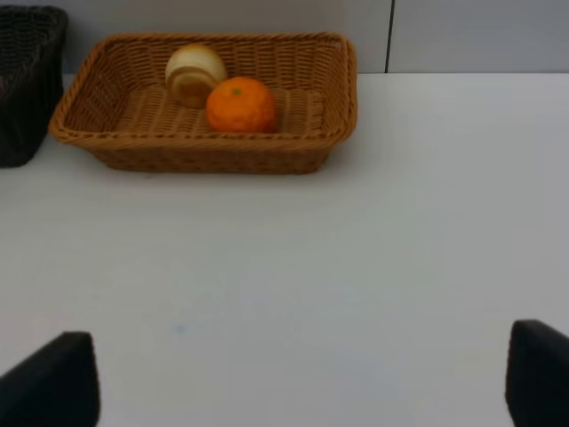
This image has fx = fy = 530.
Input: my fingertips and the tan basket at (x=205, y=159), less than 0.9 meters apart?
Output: yep
